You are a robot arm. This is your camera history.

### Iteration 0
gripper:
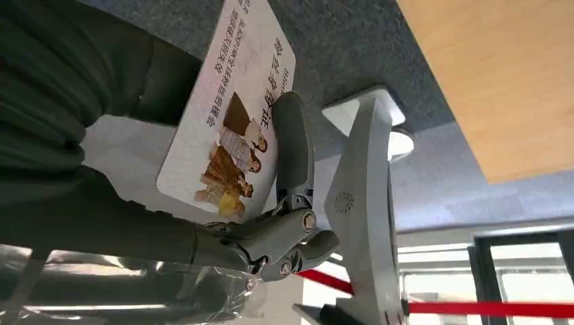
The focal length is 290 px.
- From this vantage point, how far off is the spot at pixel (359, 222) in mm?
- roughly 1014mm
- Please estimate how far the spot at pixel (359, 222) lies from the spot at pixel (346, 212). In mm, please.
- roughly 67mm
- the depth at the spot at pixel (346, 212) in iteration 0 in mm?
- roughly 1065mm

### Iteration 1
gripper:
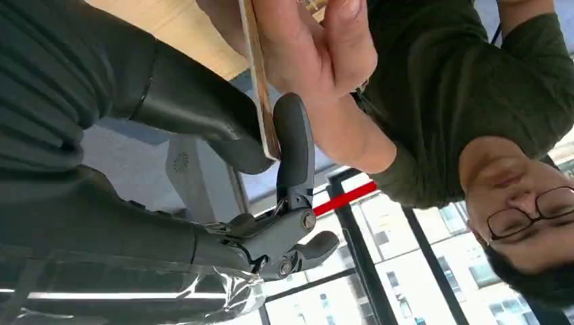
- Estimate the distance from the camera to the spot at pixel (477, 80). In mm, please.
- roughly 555mm
